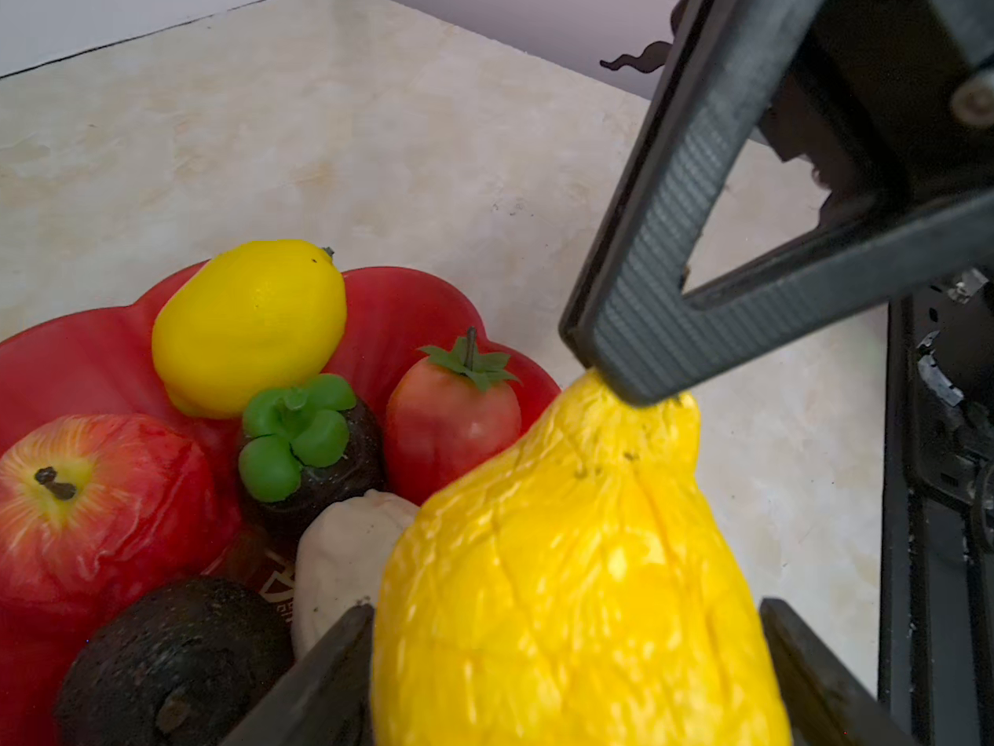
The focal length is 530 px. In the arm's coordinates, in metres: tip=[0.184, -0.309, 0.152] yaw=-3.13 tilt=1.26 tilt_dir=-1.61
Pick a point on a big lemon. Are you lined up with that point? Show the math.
Big lemon: at (577, 685)
Going straight down, the gripper lands at: (560, 635)
Error right in the image ≈ -0.003 m
Error up in the image ≈ -0.015 m
Image right, in the arm's axes = (cos(yaw), sin(yaw)) = (cos(-3.13), sin(-3.13)) = (-1.000, -0.012)
Image up, in the arm's axes = (-sin(yaw), cos(yaw)) = (0.012, -1.000)
Move = error right * image right + error up * image up = -0.003 * (-1.000, -0.012) + (-0.015) * (0.012, -1.000) = (0.003, 0.015) m
New position = tip + move = (0.184, -0.309) + (0.003, 0.015) = (0.187, -0.294) m
Length of the move = sqrt(0.003^2 + 0.015^2) = 0.015 m
Lined up (within 0.02 m)? 0.015 < 0.02, so yes
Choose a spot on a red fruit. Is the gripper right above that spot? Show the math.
Red fruit: at (95, 519)
Going straight down, the gripper lands at: (560, 635)
Error right in the image ≈ -0.137 m
Error up in the image ≈ 0.048 m
Image right, in the arm's axes = (cos(yaw), sin(yaw)) = (cos(-3.13), sin(-3.13)) = (-1.000, -0.012)
Image up, in the arm's axes = (-sin(yaw), cos(yaw)) = (0.012, -1.000)
Move = error right * image right + error up * image up = -0.137 * (-1.000, -0.012) + 0.048 * (0.012, -1.000) = (0.138, -0.046) m
New position = tip + move = (0.184, -0.309) + (0.138, -0.046) = (0.322, -0.355) m
Length of the move = sqrt(0.138^2 + (-0.046)^2) = 0.145 m
Lined up (within 0.02 m)? 0.145 >= 0.02, so no
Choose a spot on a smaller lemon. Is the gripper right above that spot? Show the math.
Smaller lemon: at (247, 332)
Going straight down, the gripper lands at: (560, 635)
Error right in the image ≈ -0.121 m
Error up in the image ≈ 0.122 m
Image right, in the arm's axes = (cos(yaw), sin(yaw)) = (cos(-3.13), sin(-3.13)) = (-1.000, -0.012)
Image up, in the arm's axes = (-sin(yaw), cos(yaw)) = (0.012, -1.000)
Move = error right * image right + error up * image up = -0.121 * (-1.000, -0.012) + 0.122 * (0.012, -1.000) = (0.122, -0.121) m
New position = tip + move = (0.184, -0.309) + (0.122, -0.121) = (0.306, -0.430) m
Length of the move = sqrt(0.122^2 + (-0.121)^2) = 0.172 m
Lined up (within 0.02 m)? 0.172 >= 0.02, so no
